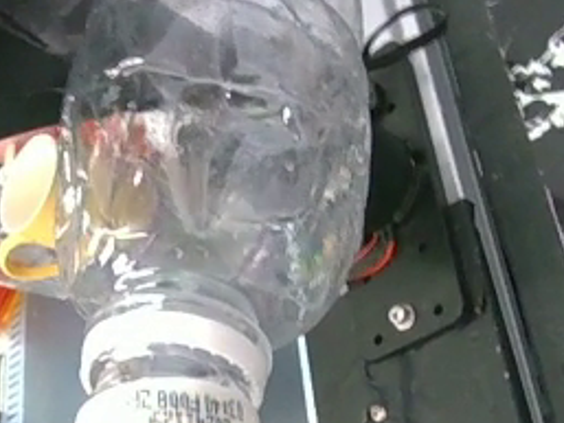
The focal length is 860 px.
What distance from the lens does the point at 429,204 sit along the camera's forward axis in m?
0.492

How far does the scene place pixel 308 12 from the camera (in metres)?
0.182

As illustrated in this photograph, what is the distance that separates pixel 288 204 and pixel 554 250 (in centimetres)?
31.3

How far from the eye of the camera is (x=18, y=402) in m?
0.765

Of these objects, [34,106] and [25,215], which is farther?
[25,215]

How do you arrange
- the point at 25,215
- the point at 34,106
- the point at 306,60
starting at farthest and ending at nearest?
the point at 25,215, the point at 34,106, the point at 306,60

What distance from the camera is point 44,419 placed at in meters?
0.722

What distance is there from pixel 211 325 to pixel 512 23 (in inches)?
16.49

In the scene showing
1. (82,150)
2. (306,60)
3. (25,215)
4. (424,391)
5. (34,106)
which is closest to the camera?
(82,150)

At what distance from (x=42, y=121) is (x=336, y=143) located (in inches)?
3.42

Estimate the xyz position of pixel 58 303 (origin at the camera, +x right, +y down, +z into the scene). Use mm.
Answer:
(-207, 84, 777)

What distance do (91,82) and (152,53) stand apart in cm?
1.2

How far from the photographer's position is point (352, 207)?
0.570 ft

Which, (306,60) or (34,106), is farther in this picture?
(34,106)

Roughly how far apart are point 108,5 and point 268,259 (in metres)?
0.057

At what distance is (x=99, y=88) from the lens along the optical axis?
0.152 m

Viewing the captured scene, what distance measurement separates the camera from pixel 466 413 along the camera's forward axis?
1.426 feet

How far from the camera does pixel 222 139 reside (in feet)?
0.501

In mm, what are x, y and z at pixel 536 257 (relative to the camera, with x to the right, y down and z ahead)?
(126, 24, 448)

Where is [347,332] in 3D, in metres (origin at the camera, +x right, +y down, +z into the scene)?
(0.038, 0.071, 0.505)

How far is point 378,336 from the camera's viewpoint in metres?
0.484

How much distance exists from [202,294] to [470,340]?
0.331 m
